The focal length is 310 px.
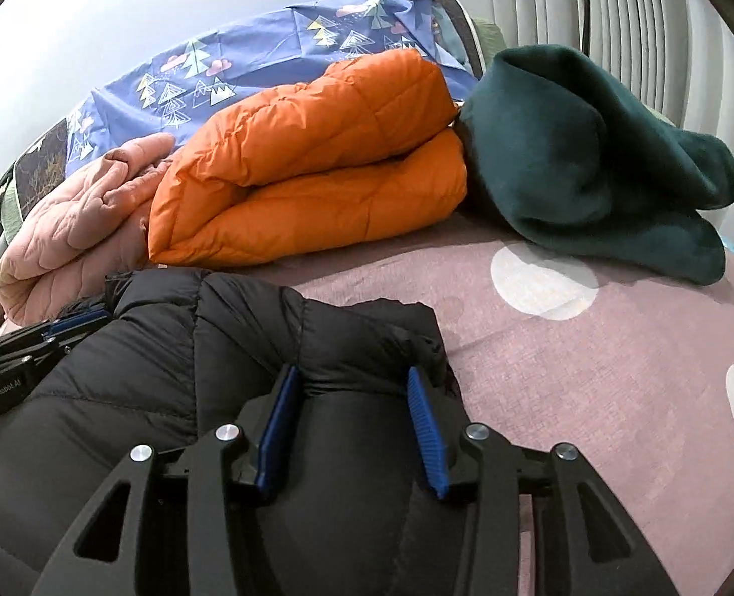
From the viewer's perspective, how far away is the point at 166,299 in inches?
5.12

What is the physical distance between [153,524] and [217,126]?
0.210 metres

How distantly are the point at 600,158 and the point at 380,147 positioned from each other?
149mm

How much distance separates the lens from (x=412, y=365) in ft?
0.380

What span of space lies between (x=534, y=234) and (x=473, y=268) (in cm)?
4.7

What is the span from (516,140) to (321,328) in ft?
0.493

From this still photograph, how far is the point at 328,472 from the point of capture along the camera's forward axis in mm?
79

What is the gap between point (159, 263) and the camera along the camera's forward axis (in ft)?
0.578

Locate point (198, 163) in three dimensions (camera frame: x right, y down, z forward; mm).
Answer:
(-102, -83, 156)

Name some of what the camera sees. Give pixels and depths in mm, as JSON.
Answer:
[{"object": "pink bed cover", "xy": [587, 373], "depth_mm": 108}]

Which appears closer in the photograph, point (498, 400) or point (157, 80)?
point (498, 400)

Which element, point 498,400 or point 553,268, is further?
point 553,268

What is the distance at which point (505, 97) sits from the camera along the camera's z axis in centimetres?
14.4

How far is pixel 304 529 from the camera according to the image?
0.201 ft

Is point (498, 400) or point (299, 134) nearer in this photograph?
point (498, 400)

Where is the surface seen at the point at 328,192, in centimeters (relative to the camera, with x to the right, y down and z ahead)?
(-2.5, -6.9, 19.4)

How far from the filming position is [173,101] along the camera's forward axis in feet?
2.299

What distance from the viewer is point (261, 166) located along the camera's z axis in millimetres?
172
